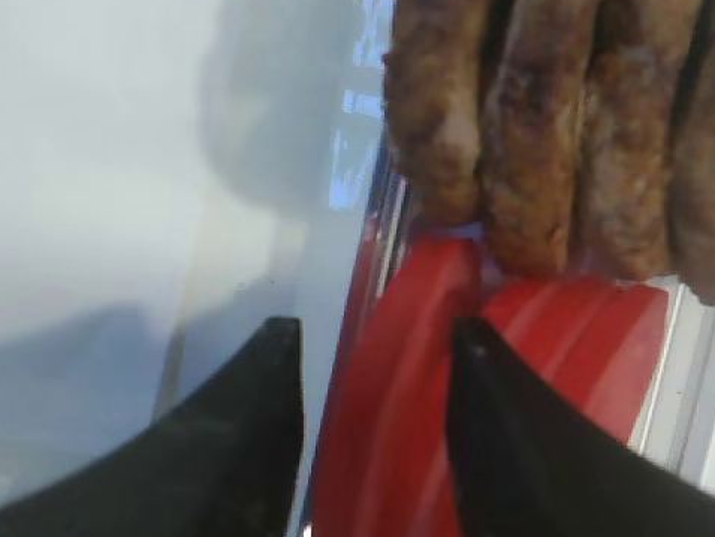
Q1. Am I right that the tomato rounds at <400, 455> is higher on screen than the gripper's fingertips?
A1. No.

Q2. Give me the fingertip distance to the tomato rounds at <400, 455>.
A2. 0.015 m in a straight line.

